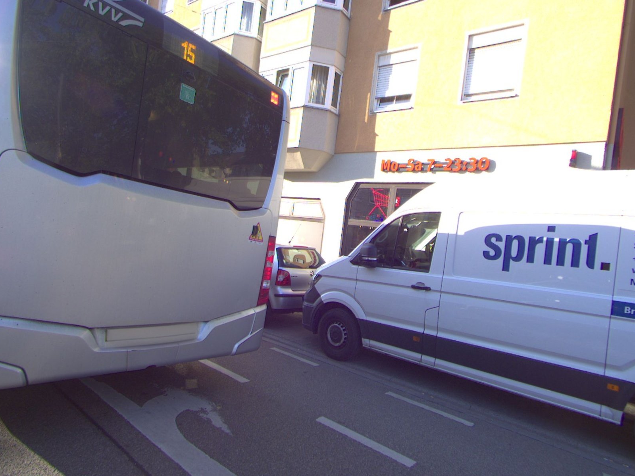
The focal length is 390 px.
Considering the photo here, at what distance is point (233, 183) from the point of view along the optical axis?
3525 millimetres

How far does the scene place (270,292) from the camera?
391cm

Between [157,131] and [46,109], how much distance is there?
27.9 inches

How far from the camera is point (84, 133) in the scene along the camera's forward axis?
2549 mm

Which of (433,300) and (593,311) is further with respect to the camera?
(433,300)

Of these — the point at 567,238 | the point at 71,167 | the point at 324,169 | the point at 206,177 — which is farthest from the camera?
the point at 324,169

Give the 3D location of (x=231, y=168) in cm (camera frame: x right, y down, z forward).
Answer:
(-75, -59, 348)

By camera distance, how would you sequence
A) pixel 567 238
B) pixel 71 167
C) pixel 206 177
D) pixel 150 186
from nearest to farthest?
pixel 71 167 → pixel 150 186 → pixel 206 177 → pixel 567 238

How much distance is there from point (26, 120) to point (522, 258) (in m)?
4.25

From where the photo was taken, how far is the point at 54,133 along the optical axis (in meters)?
2.42

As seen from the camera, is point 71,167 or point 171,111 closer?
point 71,167

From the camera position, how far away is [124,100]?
271 centimetres

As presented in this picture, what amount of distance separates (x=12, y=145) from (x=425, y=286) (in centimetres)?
398

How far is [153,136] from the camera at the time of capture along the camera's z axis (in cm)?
286

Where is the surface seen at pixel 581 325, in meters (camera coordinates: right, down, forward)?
(2.47, 0.79, 3.63)

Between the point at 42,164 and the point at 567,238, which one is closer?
the point at 42,164

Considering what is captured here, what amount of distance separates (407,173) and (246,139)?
24.0 ft

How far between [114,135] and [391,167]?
859cm

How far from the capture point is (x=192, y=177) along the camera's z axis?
3162 millimetres

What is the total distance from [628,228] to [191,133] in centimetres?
389

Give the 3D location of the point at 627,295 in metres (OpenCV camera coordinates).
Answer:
(2.77, 0.50, 3.46)

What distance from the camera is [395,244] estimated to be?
4.92 m

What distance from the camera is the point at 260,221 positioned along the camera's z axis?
378cm
